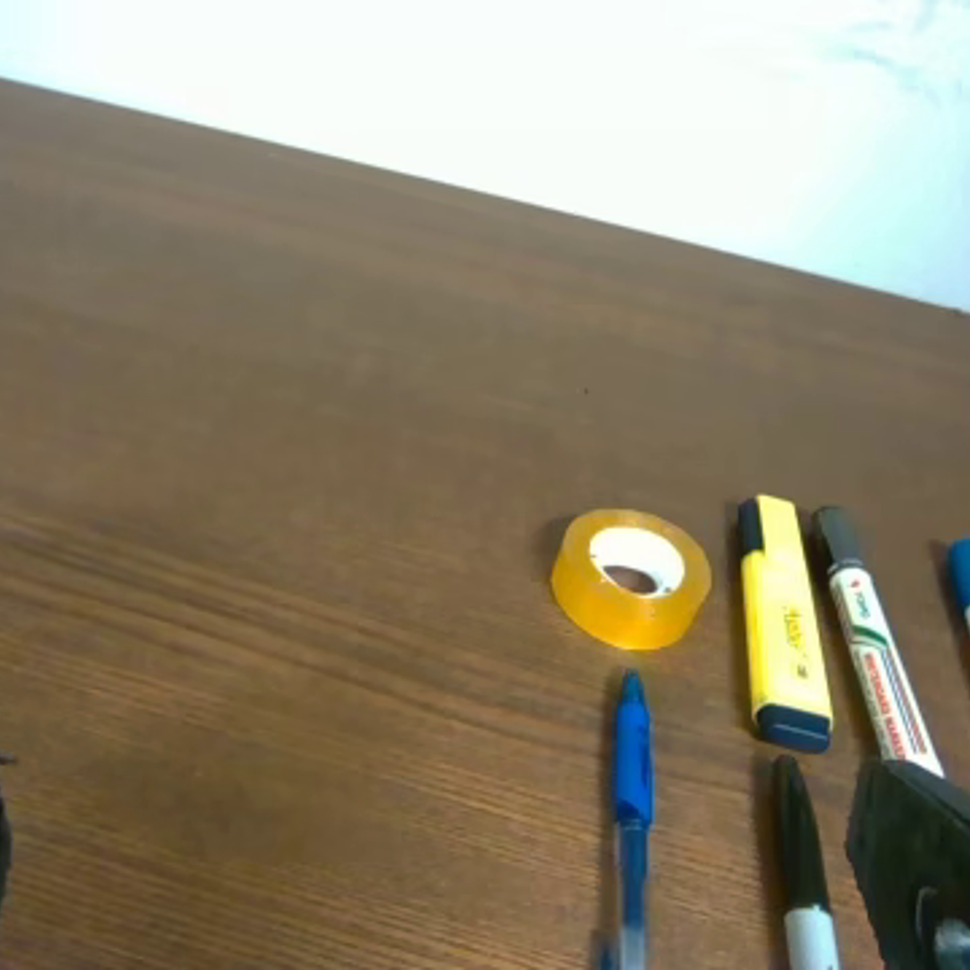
(1) Put a dot at the midpoint of the yellow highlighter at pixel (788,677) and the blue pen at pixel (634,763): is the yellow highlighter at pixel (788,677) to the dot's left or right?
Solution: Right
(2) Consider two statements: the white marker at pixel (890,699) is to the right of the yellow tape roll at pixel (626,548), and the white marker at pixel (890,699) is to the left of the yellow tape roll at pixel (626,548). Which statement holds, the first claim or the second claim?
Solution: The first claim
(3) If this photo were mirrored left-to-right, would the white marker at pixel (890,699) then appear to the right of the yellow tape roll at pixel (626,548)?
Solution: No
(4) If tape were laid horizontally from the left edge of the picture, which would it reach using less tape, the blue pen at pixel (634,763) or the yellow highlighter at pixel (788,677)?
Solution: The blue pen
